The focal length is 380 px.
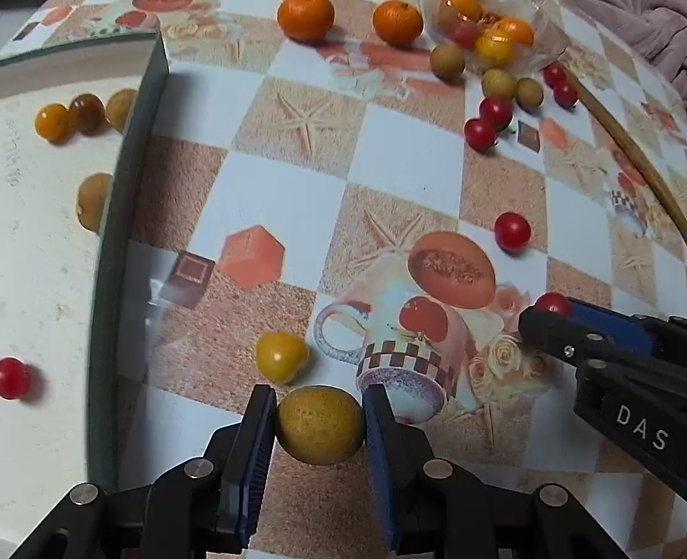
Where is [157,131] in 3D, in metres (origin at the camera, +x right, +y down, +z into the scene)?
(-0.105, -0.086, 0.191)

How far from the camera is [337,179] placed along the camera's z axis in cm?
20.3

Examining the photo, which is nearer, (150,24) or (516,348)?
(516,348)

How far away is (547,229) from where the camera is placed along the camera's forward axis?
0.741 feet

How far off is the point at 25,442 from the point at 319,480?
0.15m

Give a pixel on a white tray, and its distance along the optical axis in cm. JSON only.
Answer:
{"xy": [5, 308], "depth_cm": 14.0}

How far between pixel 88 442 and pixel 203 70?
22.0 cm

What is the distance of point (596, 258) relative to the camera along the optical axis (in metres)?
0.23

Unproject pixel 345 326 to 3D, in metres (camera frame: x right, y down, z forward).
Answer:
(0.001, 0.022, 0.180)

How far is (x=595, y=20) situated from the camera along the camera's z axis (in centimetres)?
35.7

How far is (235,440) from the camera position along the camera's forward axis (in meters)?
0.08

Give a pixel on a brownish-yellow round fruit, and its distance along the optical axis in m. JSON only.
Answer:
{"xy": [319, 424], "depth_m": 0.105}

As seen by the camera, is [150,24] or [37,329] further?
[150,24]

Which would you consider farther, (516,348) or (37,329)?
(516,348)

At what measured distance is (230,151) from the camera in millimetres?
195

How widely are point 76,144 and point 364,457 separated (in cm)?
23.0

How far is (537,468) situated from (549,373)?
5.6 cm

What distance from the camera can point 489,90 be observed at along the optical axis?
239 millimetres

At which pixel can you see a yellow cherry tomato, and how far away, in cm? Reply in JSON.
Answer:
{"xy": [280, 358], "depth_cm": 15.3}

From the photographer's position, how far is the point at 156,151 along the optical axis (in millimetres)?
187
